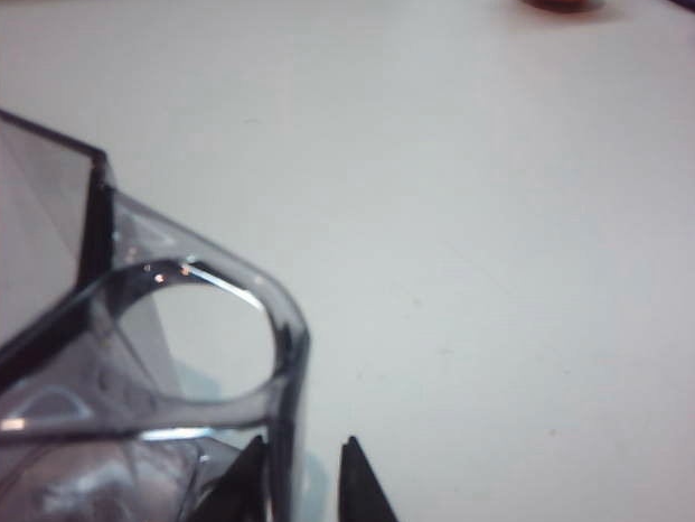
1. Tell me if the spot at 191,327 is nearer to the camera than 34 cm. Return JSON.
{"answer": true}
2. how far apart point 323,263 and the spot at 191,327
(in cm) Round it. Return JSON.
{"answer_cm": 6}
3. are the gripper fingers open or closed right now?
they're open, with a gap between the two tips.
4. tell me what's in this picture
a see-through grayish plastic object with a rounded opening sits on a white surface, with two dark gripper tips at the bottom and part of a blurry reddish-brown thing at the top.
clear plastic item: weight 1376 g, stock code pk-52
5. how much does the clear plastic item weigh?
1376 g
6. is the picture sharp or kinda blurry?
it's a bit soft and blurry overall, especially toward the top edge.
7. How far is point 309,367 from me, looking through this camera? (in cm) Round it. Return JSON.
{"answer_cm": 18}
